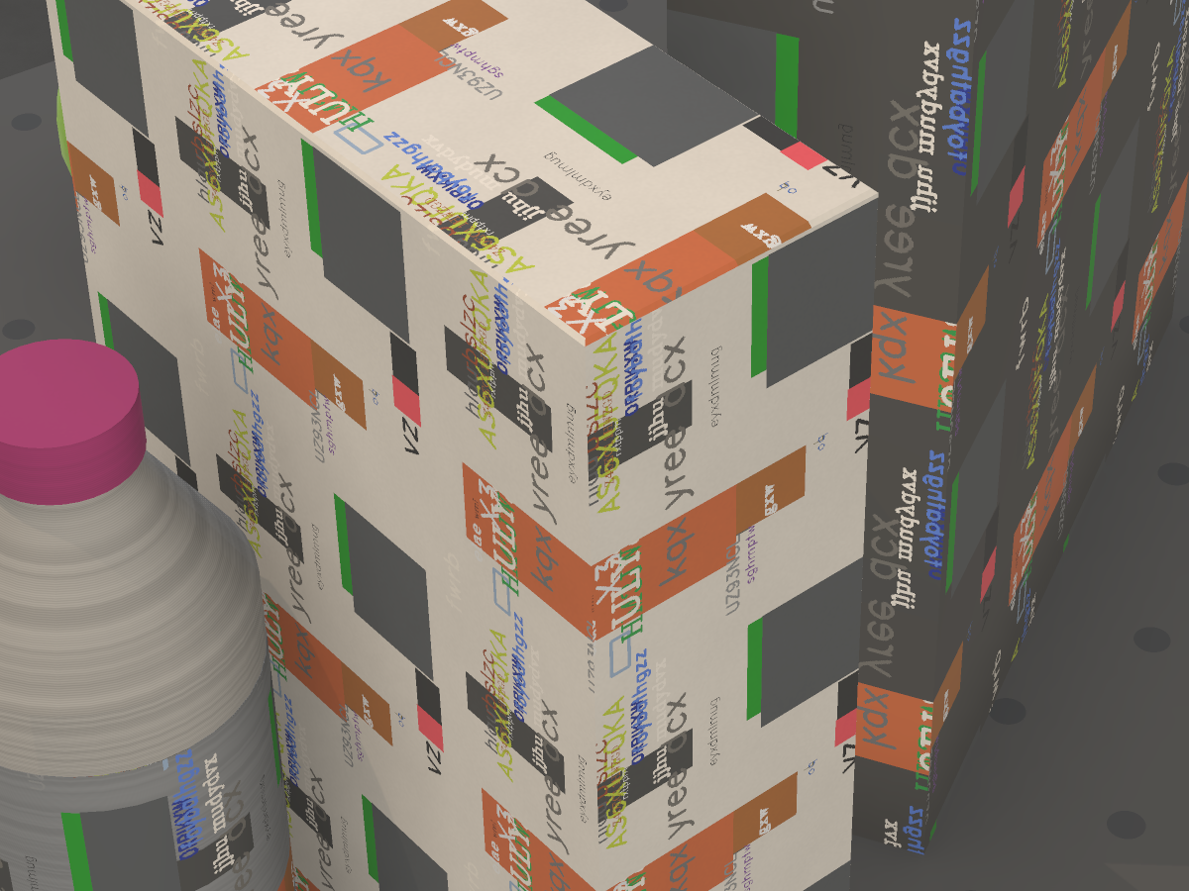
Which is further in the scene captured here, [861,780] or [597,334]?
[861,780]

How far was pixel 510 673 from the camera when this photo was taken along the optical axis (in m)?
0.585

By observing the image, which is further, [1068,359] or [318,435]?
[1068,359]

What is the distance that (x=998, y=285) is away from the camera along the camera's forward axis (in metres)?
0.652

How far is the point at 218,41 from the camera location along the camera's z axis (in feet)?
1.902

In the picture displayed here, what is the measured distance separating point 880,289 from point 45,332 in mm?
301

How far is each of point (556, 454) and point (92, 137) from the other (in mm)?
137

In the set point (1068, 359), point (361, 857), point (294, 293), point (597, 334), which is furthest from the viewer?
point (1068, 359)

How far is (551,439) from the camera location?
53.7 cm

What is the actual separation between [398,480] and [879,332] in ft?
0.335

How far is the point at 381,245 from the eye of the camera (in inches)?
21.83

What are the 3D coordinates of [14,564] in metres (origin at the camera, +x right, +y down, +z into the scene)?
(-0.102, 0.021, 0.600)

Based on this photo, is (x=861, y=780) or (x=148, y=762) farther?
(x=861, y=780)

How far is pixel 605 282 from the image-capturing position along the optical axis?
527mm

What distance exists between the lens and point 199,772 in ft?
2.045

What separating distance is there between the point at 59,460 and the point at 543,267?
0.348 feet

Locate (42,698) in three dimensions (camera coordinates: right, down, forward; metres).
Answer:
(-0.097, 0.045, 0.603)

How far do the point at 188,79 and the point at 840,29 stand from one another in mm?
113

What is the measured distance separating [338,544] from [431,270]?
0.294ft

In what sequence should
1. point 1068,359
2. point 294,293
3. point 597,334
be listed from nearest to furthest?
point 597,334 → point 294,293 → point 1068,359

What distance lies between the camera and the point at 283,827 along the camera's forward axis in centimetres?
66.4

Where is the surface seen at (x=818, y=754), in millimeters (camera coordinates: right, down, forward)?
(41, 56, 619)

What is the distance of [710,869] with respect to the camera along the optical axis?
0.615 meters
